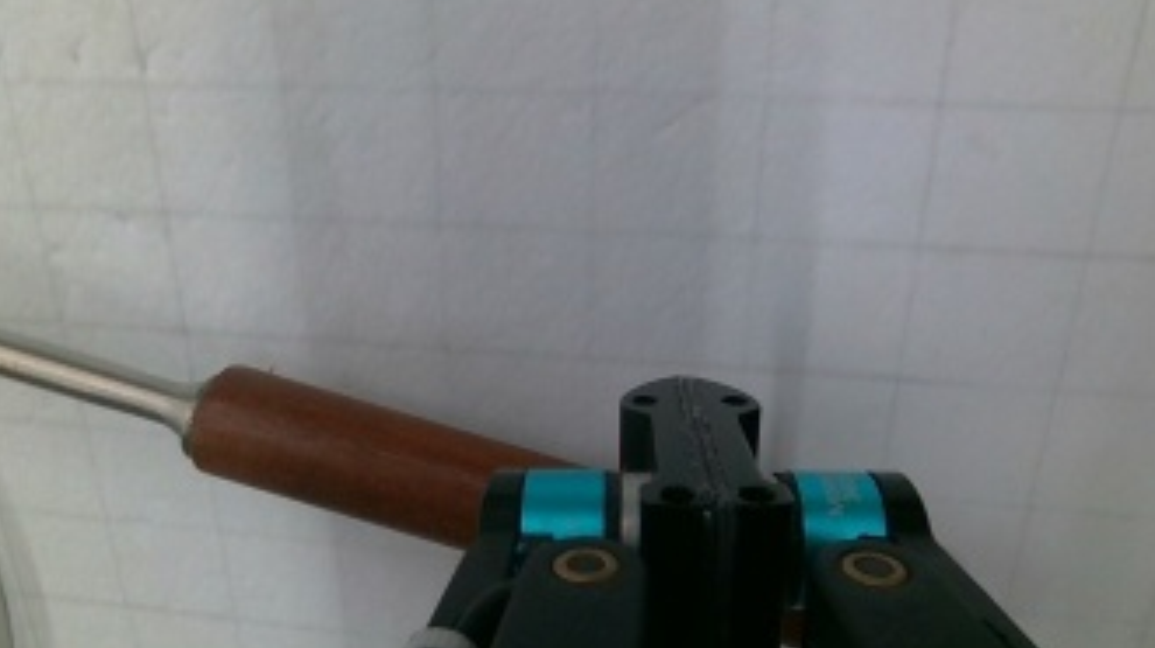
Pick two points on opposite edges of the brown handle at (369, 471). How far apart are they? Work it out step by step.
True size: about 1.7 cm
Edges: (356, 517), (388, 410)
Apparent size = sqrt((388 - 356)^2 + (517 - 410)^2) = 112 px
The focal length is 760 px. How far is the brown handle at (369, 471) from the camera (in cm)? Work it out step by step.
Depth = focal length * true size / apparent size = 760 * 1.7 / 112 = 11.5 cm
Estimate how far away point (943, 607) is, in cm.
6.2
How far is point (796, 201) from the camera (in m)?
0.110
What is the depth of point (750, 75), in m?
0.105
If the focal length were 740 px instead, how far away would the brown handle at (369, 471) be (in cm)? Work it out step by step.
Depth = focal length * true size / apparent size = 740 * 1.7 / 112 = 11.2 cm
